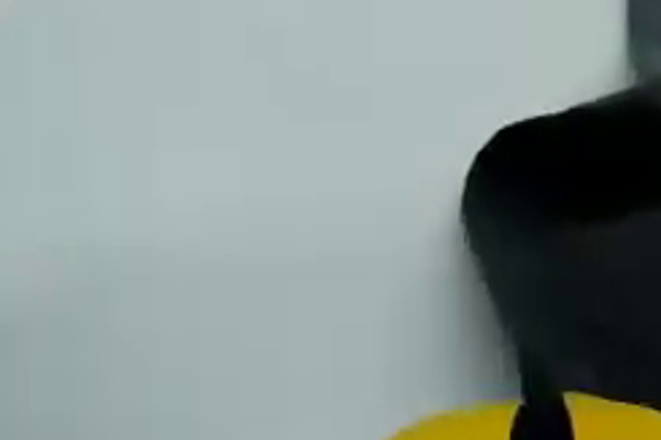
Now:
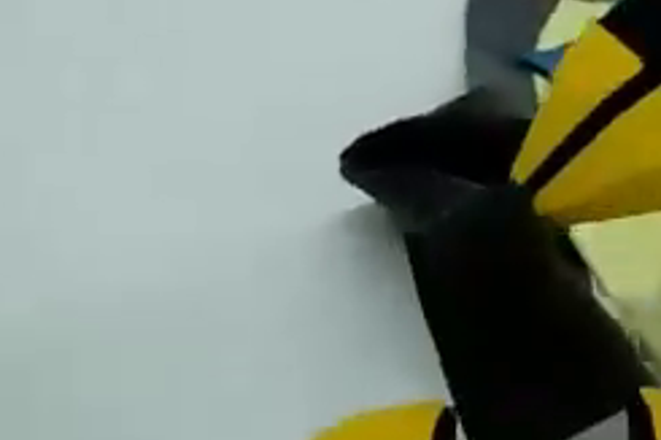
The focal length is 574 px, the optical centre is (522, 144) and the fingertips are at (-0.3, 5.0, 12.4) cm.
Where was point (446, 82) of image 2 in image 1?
[608, 64]
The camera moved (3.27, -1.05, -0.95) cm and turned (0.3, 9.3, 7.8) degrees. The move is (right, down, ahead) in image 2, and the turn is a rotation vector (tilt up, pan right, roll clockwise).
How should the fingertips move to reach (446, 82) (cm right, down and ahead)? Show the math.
Match in image 1: (608, 64)
Lens distortion: small
With the camera's turn undone = (608, 64) rotated by (-0.3, -9.3, -7.8) degrees = (503, 63)
Shift in x = 503 - 446 = 57 px
Pixels from centre = 503 - 522 = -19 px
Depth = (focal length · move right - pixels from centre · move ahead) / shift = (574 · 3.27 - (-19) · (-0.95)) / 57 = (1876.98 - 18.05) / 57 = 1858.93 / 57 = 32.6 cm
Right of the camera = (x - centre x) · depth / focal length = (446 - 522) · 32.6 / 574 = -4.3 cm
Down from the camera = (y - centre y) · depth / focal length = (82 - 144) · 32.6 / 574 = -3.5 cm
Offset = (right, down, depth) - fingertips = (-4.3, -3.5, 32.6) - (-0.3, 5.0, 12.4) = (-4.0, -8.5, 20.2) cm
If I closed now, would that point be between the fingertips? no
